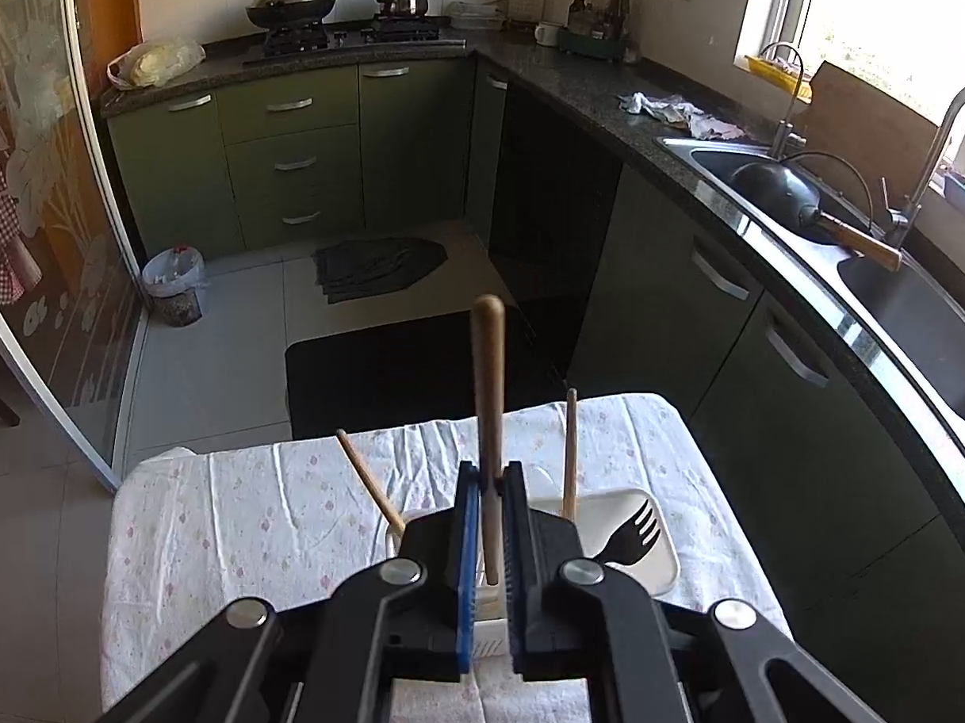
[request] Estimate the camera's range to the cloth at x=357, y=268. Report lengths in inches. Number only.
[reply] 70.2
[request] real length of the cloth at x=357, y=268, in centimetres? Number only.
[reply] 51.0
